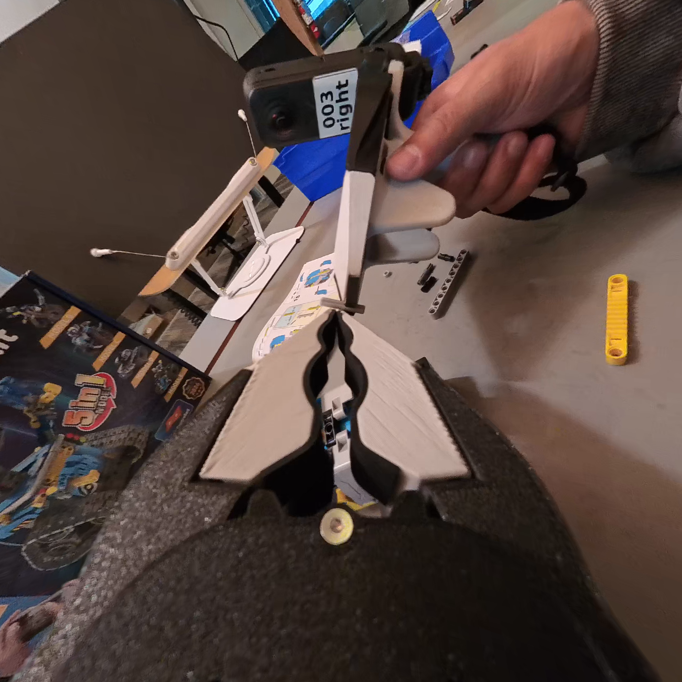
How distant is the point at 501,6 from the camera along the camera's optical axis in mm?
587

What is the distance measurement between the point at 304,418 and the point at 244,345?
0.371 m

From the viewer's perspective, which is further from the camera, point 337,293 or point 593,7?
point 337,293

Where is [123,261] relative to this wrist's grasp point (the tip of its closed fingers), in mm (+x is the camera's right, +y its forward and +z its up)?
(-288, 226, 91)

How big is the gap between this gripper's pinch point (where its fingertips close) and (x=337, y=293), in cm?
18.5

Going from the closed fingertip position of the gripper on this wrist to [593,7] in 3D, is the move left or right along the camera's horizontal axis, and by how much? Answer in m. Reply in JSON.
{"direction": "right", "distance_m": 0.118}

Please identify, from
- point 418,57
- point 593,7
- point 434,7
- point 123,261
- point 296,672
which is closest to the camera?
point 296,672

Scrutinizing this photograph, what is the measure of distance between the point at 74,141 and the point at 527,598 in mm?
572

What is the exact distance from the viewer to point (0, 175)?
0.337 meters

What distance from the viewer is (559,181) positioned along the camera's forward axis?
171mm

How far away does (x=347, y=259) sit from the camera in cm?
14.1

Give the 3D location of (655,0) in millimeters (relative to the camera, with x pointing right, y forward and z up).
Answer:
(142, 129, 154)

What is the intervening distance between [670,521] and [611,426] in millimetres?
38

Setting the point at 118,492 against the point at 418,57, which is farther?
the point at 118,492

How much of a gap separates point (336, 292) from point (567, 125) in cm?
23.2

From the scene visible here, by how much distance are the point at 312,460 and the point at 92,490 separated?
1.238ft

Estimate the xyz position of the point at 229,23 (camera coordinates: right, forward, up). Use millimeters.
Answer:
(-1587, 4078, 4528)

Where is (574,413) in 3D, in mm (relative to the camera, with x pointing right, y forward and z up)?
(120, 147, -37)

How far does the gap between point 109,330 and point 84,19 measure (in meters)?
0.424

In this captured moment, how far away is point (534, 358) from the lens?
173 millimetres

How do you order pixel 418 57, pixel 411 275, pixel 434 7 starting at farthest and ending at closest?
pixel 434 7, pixel 411 275, pixel 418 57

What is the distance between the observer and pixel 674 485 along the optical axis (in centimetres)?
11.5

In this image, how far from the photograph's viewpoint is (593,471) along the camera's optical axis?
13.1cm

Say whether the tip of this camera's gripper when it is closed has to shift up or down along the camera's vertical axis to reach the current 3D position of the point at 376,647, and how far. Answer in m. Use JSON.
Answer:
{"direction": "down", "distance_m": 0.056}

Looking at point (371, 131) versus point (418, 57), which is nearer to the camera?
point (371, 131)

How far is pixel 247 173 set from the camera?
0.430 metres

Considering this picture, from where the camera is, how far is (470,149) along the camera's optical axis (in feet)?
0.528
